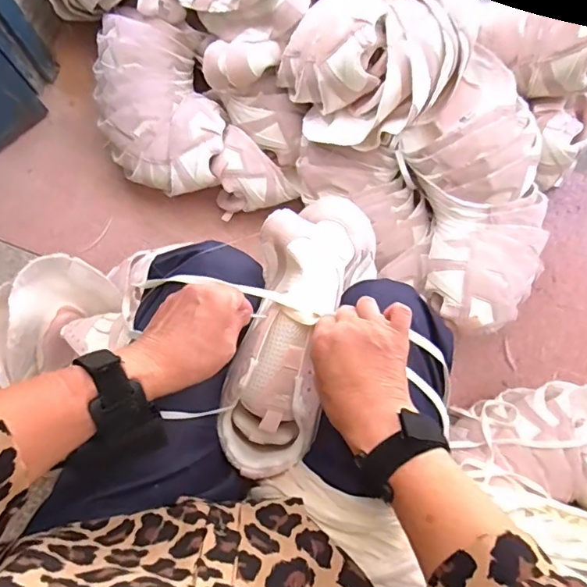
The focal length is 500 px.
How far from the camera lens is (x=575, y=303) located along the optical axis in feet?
2.984

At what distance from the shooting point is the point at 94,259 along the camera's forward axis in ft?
3.006

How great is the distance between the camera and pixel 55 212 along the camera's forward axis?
929mm

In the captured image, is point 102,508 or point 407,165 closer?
point 102,508

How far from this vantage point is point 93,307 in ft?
2.057

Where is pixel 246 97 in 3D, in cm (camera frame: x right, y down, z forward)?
(-8.0, -32.7, 85.2)

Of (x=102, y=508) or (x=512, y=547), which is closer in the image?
(x=512, y=547)

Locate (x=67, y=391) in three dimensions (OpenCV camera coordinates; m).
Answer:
(-0.138, 0.060, 0.299)

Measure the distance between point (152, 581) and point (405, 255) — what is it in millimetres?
633

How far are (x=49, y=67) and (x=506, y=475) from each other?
1.034 m

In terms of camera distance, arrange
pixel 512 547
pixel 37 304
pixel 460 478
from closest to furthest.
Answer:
pixel 512 547
pixel 460 478
pixel 37 304

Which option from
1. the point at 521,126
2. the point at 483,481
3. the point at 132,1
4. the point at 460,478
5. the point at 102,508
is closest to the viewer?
the point at 460,478

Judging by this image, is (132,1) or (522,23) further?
(132,1)

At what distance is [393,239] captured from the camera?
810mm

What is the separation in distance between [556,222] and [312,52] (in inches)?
21.37

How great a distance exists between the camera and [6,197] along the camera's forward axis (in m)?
0.936

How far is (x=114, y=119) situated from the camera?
844 mm

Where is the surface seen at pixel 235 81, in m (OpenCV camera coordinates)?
(-0.095, -0.341, 0.819)

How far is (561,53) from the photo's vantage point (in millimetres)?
710

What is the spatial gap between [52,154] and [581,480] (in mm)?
1042

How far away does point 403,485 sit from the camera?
31.0 centimetres

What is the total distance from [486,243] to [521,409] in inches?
10.08

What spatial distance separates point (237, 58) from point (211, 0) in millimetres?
99
